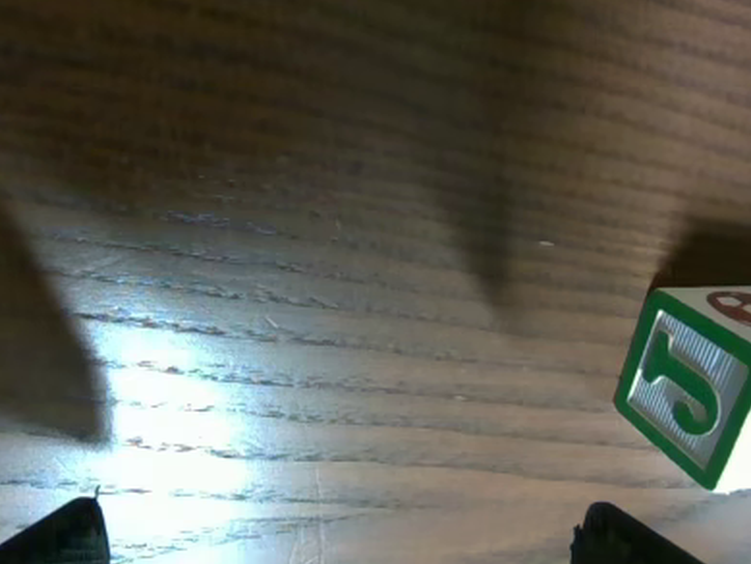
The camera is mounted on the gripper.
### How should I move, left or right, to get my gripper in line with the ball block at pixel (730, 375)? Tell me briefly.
Going by the photo, right.

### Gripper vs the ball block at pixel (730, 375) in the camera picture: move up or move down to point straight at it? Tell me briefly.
Up, in the camera frame.

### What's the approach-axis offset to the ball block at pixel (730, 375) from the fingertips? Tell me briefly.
Looks like 0.5 inches.

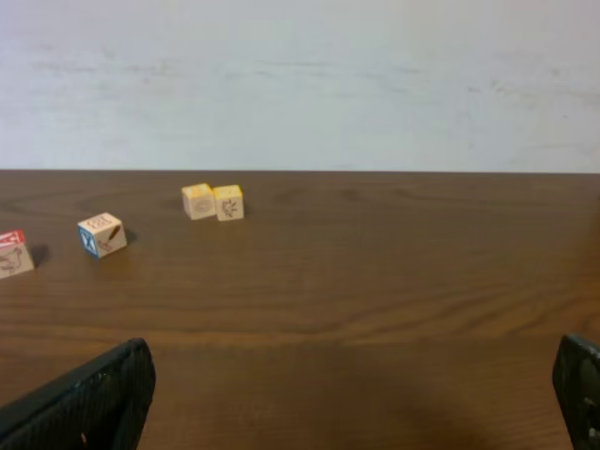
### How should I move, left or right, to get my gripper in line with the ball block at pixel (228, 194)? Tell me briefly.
Going by the photo, left.

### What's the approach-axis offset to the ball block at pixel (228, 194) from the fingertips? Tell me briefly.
Looks like 14.3 inches.

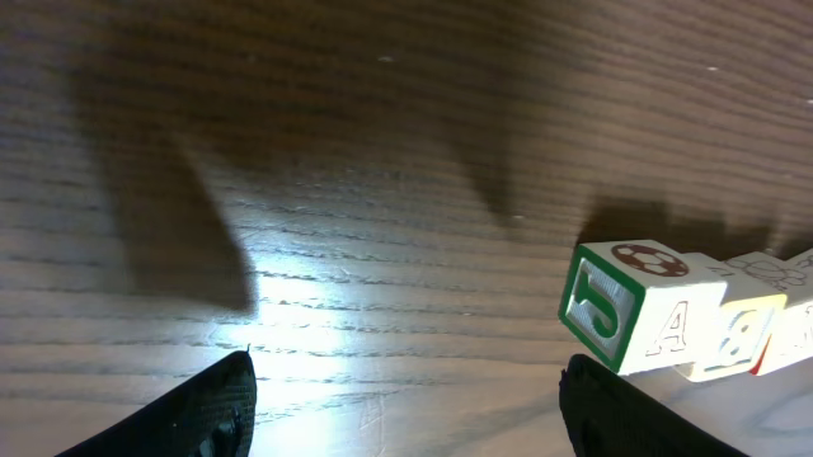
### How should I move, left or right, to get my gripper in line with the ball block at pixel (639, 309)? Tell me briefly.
Going by the photo, right.

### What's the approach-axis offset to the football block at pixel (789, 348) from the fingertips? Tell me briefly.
Looks like 1.2 inches.

